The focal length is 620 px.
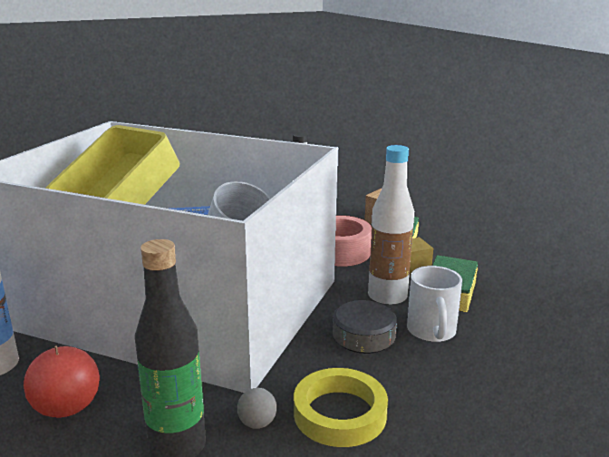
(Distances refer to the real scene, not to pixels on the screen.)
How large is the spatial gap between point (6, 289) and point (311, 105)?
1.47 meters

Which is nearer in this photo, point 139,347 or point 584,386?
point 139,347

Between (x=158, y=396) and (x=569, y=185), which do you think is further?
(x=569, y=185)

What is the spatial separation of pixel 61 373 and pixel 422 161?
110.7 cm

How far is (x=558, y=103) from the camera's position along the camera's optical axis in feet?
7.18

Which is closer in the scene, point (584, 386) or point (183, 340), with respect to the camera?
point (183, 340)

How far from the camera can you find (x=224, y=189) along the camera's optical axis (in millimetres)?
828

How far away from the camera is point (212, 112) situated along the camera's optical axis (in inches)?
80.11

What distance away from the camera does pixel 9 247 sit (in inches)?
31.17

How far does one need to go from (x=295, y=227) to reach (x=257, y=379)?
193 mm

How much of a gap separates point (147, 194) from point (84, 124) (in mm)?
1141

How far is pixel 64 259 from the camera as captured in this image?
76.2cm

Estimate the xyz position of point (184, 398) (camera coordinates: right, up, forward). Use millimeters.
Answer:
(-117, -166, 606)

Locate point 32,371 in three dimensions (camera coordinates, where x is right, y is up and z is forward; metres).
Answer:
(-0.294, -0.154, 0.669)

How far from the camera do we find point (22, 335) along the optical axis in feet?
2.77

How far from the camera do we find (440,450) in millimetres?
651

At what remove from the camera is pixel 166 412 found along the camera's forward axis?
0.60 meters
